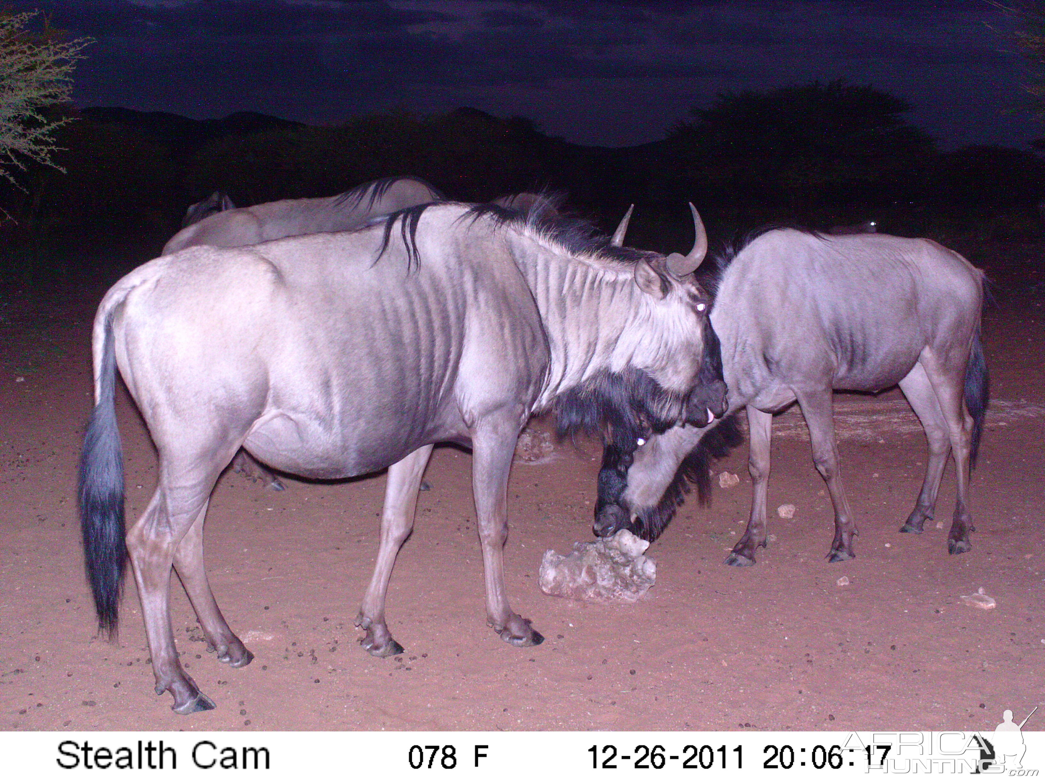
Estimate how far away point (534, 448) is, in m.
6.281
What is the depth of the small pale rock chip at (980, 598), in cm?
409.8
